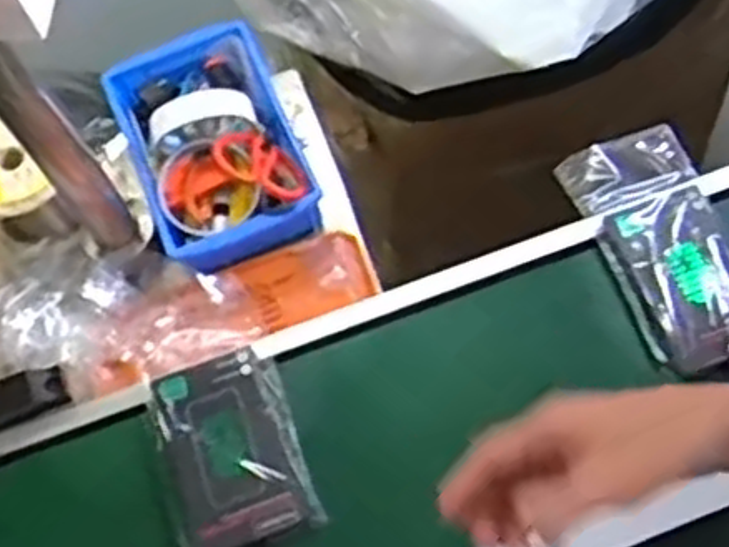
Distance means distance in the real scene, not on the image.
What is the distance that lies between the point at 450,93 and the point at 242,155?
31.8 cm

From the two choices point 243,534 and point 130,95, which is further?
point 130,95

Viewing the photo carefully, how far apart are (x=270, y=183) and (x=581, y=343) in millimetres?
271

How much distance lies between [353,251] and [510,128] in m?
0.358

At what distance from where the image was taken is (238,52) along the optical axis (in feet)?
2.988

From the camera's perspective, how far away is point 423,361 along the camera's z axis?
774 millimetres

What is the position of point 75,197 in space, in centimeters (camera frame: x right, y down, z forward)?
(-21.4, -5.7, 79.7)

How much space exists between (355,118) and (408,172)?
86 mm

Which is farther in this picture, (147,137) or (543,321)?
(147,137)

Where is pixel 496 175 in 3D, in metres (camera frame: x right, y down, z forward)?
(0.153, -0.113, 1.214)

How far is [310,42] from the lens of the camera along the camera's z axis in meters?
1.141

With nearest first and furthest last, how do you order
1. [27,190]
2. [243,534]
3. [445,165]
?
[243,534] < [27,190] < [445,165]

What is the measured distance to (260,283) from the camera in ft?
2.859

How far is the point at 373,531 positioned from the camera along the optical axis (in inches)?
31.58

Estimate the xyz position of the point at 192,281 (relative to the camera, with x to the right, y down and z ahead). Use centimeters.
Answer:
(-14.0, 0.6, 87.5)

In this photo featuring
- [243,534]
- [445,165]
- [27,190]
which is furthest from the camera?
[445,165]

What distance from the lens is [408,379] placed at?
777 millimetres

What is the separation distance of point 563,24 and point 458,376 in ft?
1.512

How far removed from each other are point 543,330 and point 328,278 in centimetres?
20.3

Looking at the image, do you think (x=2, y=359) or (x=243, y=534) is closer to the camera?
(x=243, y=534)

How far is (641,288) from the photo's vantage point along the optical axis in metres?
0.755

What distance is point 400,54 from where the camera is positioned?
3.685 feet

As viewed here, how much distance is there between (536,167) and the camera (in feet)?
3.919
